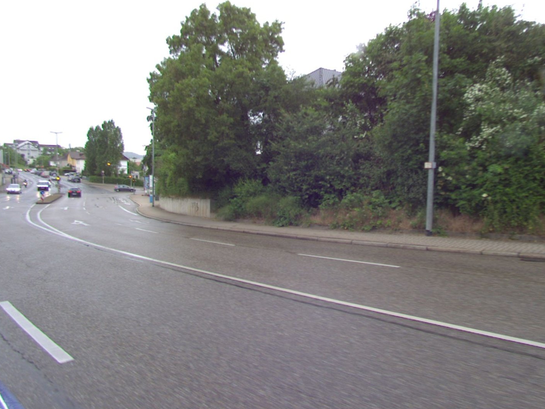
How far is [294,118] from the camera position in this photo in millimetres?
17435

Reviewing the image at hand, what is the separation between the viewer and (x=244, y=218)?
2123 centimetres

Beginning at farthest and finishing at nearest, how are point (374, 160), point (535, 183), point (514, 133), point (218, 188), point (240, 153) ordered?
1. point (218, 188)
2. point (240, 153)
3. point (374, 160)
4. point (514, 133)
5. point (535, 183)

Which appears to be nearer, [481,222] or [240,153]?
[481,222]

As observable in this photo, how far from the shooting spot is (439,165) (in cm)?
1256

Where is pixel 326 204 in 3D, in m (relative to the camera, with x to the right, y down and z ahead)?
(2.26, -0.01, 15.93)

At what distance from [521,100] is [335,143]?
24.4ft

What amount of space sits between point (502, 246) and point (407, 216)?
4.03 m

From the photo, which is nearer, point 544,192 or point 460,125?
point 544,192

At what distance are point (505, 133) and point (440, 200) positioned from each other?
288 cm

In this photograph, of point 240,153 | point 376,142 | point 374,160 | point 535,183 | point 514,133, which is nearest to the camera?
point 535,183

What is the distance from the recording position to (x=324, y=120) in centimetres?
1647

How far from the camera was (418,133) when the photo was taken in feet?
42.1

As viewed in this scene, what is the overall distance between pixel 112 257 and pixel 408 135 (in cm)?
1040

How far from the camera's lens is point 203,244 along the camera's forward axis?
13635 mm

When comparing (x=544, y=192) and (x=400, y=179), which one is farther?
(x=400, y=179)

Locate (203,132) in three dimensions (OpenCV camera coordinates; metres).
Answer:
(-3.96, -4.07, 22.54)

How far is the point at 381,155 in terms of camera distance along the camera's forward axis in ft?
52.4

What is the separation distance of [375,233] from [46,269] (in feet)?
34.0

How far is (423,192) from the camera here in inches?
517

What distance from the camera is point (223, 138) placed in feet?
69.7

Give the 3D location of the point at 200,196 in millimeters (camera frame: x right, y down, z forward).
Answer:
(-4922, -508, 26677)

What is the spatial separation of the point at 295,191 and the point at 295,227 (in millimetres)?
1655
